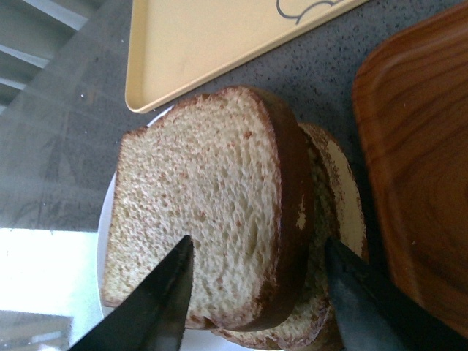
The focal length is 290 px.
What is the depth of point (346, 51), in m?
0.176
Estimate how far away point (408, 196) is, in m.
0.138
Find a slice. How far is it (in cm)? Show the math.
Pixel: (212, 175)
Opposite edges: (198, 328), (229, 88)
Span in the image = √((229 - 198)² + (328 - 88)²) = 242 px
Physical span ≈ 10.0 cm
Distance = focal length × physical span / span in the image = 290 × 10.0 / 242 = 12.0 cm
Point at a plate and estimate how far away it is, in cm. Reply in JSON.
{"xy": [410, 88], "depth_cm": 14.8}
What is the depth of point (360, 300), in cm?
7.6
